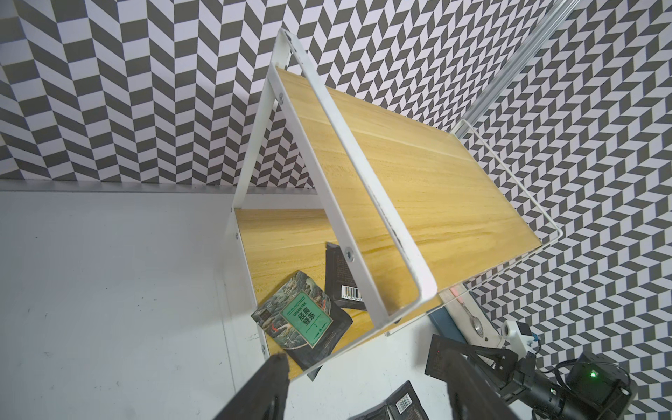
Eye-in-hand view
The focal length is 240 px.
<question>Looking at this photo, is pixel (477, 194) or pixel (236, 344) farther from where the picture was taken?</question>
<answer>pixel (236, 344)</answer>
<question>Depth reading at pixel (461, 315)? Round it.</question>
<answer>roughly 25 inches</answer>
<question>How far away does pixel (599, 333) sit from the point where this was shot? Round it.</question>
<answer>roughly 22 inches</answer>
